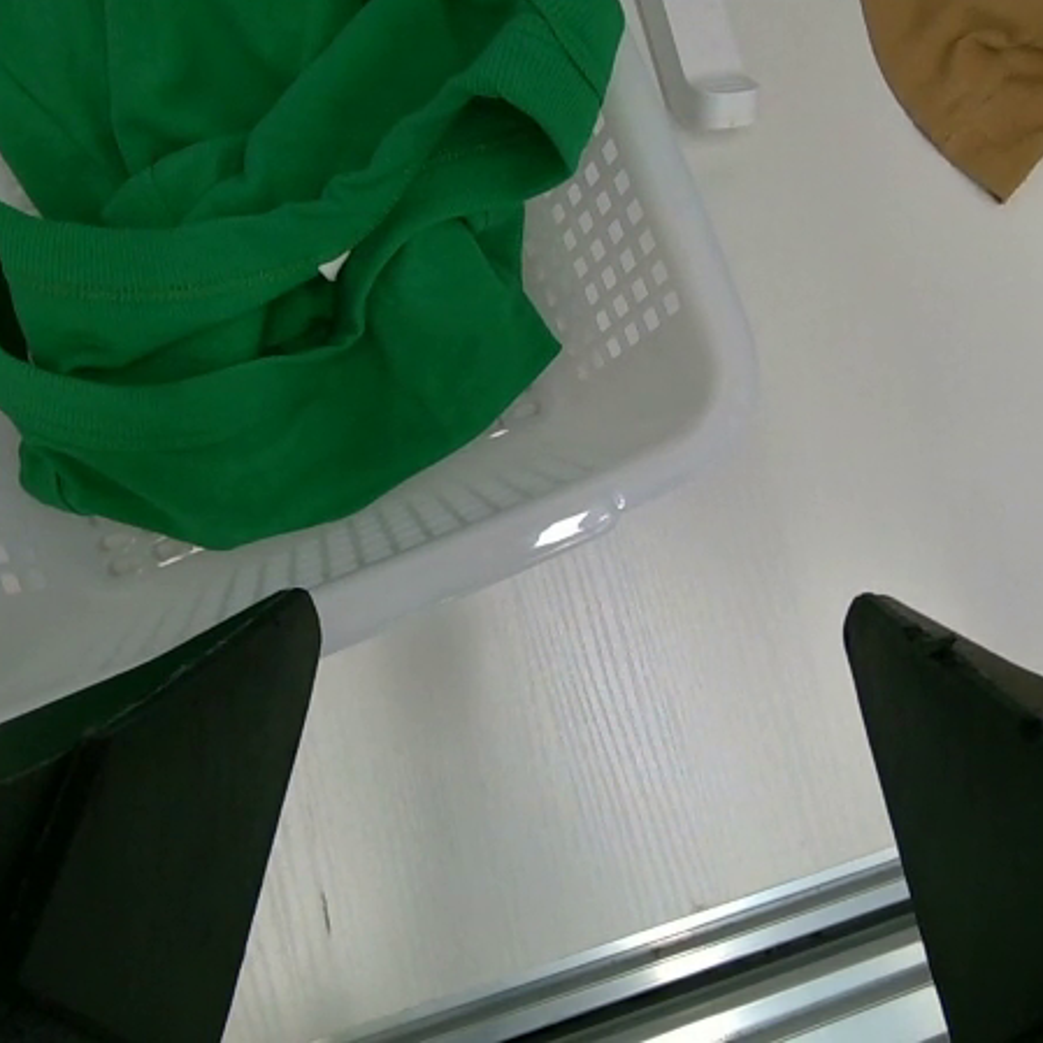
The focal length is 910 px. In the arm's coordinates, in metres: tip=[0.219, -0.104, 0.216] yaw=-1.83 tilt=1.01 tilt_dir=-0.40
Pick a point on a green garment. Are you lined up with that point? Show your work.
Green garment: at (233, 108)
Where the gripper would land, going straight down: (477, 612)
Error right in the picture ≈ -0.091 m
Error up in the picture ≈ 0.166 m
Picture right, in the arm's axes = (cos(yaw), sin(yaw)) = (cos(-1.83), sin(-1.83)) = (-0.256, -0.967)
Picture up, in the arm's axes = (-sin(yaw), cos(yaw)) = (0.967, -0.256)
Move = error right · picture right + error up · picture up = -0.091 · (-0.256, -0.967) + 0.166 · (0.967, -0.256) = (0.184, 0.046) m
Goal = tip + move = (0.219, -0.104) + (0.184, 0.046) = (0.403, -0.058) m
Length of the move = √(0.184² + 0.046²) = 0.190 m
Lined up (within 0.02 m)? 0.190 ≥ 0.02, so no
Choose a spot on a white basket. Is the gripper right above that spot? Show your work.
White basket: at (1, 602)
Where the gripper would land, going straight down: (477, 612)
Error right in the picture ≈ -0.153 m
Error up in the picture ≈ 0.002 m
Picture right, in the arm's axes = (cos(yaw), sin(yaw)) = (cos(-1.83), sin(-1.83)) = (-0.256, -0.967)
Picture up, in the arm's axes = (-sin(yaw), cos(yaw)) = (0.967, -0.256)
Move = error right · picture right + error up · picture up = -0.153 · (-0.256, -0.967) + 0.002 · (0.967, -0.256) = (0.041, 0.147) m
Goal = tip + move = (0.219, -0.104) + (0.041, 0.147) = (0.260, 0.043) m
Length of the move = √(0.041² + 0.147²) = 0.153 m
Lined up (within 0.02 m)? 0.153 ≥ 0.02, so no
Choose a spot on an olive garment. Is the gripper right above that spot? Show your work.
Olive garment: at (1002, 26)
Where the gripper would land, going straight down: (477, 612)
Error right in the picture ≈ 0.234 m
Error up in the picture ≈ 0.273 m
Picture right, in the arm's axes = (cos(yaw), sin(yaw)) = (cos(-1.83), sin(-1.83)) = (-0.256, -0.967)
Picture up, in the arm's axes = (-sin(yaw), cos(yaw)) = (0.967, -0.256)
Move = error right · picture right + error up · picture up = 0.234 · (-0.256, -0.967) + 0.273 · (0.967, -0.256) = (0.204, -0.296) m
Goal = tip + move = (0.219, -0.104) + (0.204, -0.296) = (0.423, -0.400) m
Length of the move = √(0.204² + (-0.296)²) = 0.359 m
Lined up (within 0.02 m)? 0.359 ≥ 0.02, so no
